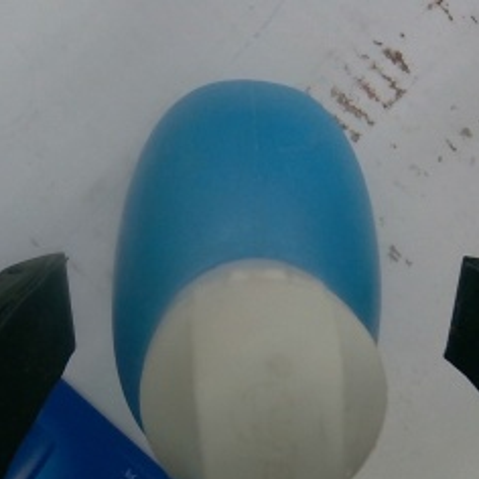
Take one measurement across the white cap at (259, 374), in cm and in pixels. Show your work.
True size ≈ 2.8 cm
Edge pixels: (143, 374), (382, 374)
Size in pixels = 382 − 143 = 239 px
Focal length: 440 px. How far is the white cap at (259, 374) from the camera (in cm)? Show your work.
Depth = focal length × true size / size in pixels = 440 × 2.8 / 239 = 5.2 cm
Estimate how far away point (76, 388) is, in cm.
25.6
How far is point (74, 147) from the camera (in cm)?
23.5
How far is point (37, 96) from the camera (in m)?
0.231
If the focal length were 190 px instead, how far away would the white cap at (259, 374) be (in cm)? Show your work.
Depth = focal length × true size / size in pixels = 190 × 2.8 / 239 = 2.2 cm
